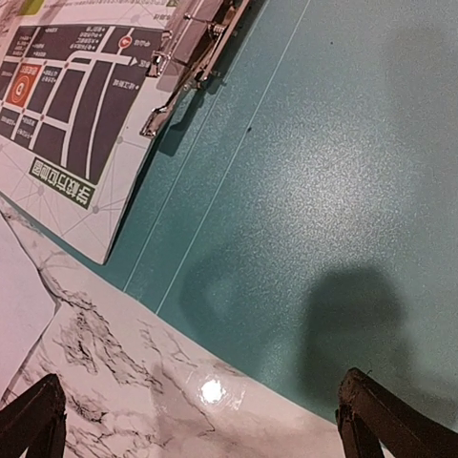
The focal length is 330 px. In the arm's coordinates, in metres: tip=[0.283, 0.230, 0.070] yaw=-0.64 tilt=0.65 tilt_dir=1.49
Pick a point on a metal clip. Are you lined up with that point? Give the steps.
Metal clip: at (197, 71)
Spot straight below the gripper: (238, 358)
Error right in the picture: about -0.011 m
Error up in the picture: about 0.130 m
Picture right, in the arm's axes = (cos(yaw), sin(yaw)) = (cos(-0.64), sin(-0.64)) = (0.802, -0.597)
Picture up, in the arm's axes = (-sin(yaw), cos(yaw)) = (0.597, 0.802)
Move = error right * picture right + error up * picture up = -0.011 * (0.802, -0.597) + 0.130 * (0.597, 0.802) = (0.069, 0.111) m
Goal = tip + move = (0.283, 0.230) + (0.069, 0.111) = (0.352, 0.341) m
Length of the move = sqrt(0.069^2 + 0.111^2) = 0.131 m
Lined up (within 0.02 m)? 0.131 >= 0.02, so no
